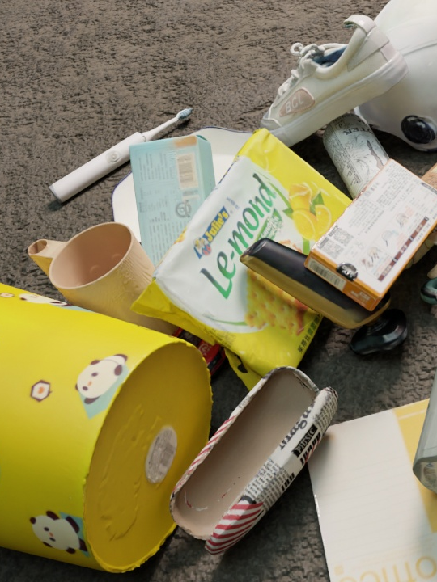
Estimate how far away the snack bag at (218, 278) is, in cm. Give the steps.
Edge pixels: (312, 167), (199, 338)
True span ≈ 20.1 cm
Apparent span = √((312 − 199)² + (338 − 167)²) = 205 px
Focal length ≈ 740 px
Distance from the camera = focal length × true span / apparent span = 740 × 20.1 / 205 = 72.6 cm
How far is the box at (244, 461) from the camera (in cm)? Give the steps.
Edge pixels: (314, 382), (189, 534)
True span ≈ 16.0 cm
Apparent span = √((314 − 189)² + (534 − 382)²) = 197 px
Distance from the camera = focal length × true span / apparent span = 740 × 16.0 / 197 = 60.1 cm
